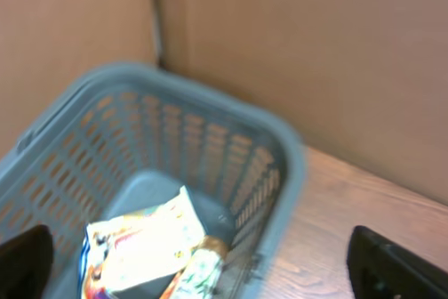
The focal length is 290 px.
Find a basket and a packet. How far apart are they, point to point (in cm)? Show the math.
Basket: pixel (142, 133), depth ≈ 47.9 cm
Packet: pixel (138, 246), depth ≈ 48.1 cm
Gap across the image ≈ 18.7 cm
Depth gap = 48.1 − 47.9 = 0.2 cm
Total distance = √(gap across the image² + depth gap²) = √(18.7² + 0.2²) = 18.7 cm
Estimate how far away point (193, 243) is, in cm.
49.3
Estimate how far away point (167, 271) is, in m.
0.471
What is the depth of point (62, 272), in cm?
46.9
